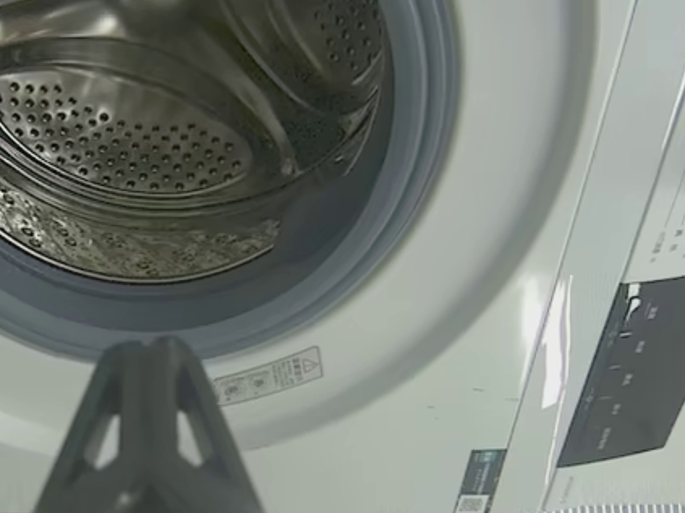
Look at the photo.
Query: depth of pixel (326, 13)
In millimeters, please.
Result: 445
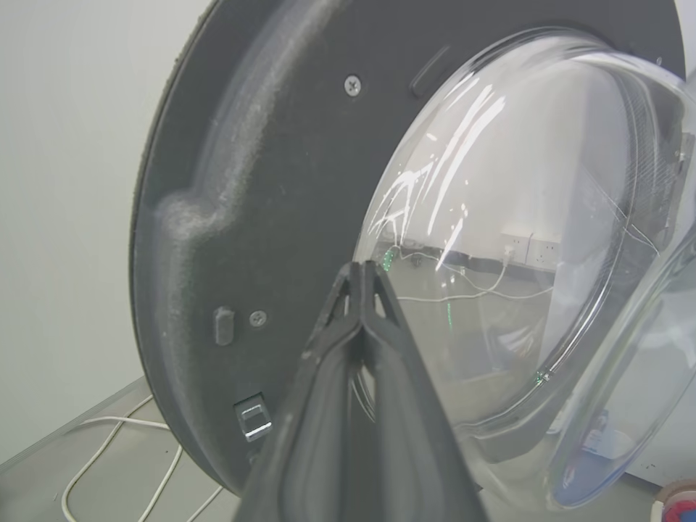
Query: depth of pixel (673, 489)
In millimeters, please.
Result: 398
